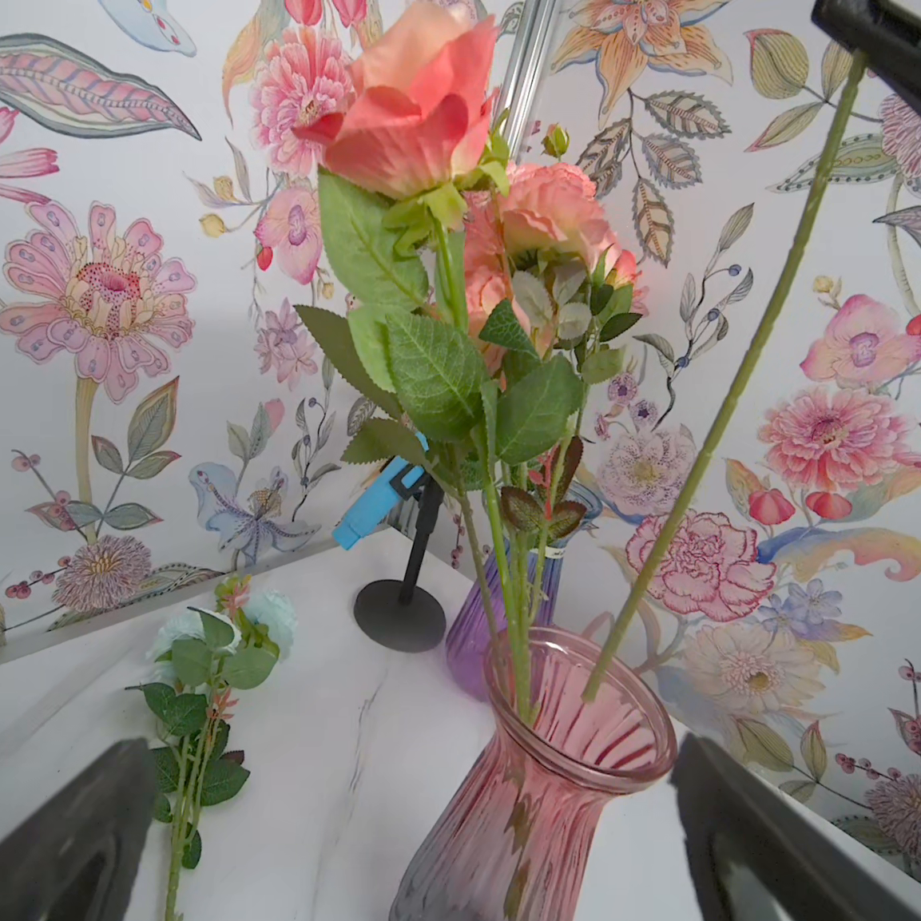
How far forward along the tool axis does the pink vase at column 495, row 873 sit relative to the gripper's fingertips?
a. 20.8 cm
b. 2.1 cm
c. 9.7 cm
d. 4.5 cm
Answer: c
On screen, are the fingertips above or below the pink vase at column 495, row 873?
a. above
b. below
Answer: a
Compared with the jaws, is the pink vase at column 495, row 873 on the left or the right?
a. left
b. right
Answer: b
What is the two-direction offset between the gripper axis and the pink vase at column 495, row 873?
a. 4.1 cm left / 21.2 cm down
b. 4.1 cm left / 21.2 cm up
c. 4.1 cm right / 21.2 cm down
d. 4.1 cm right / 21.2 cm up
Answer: c
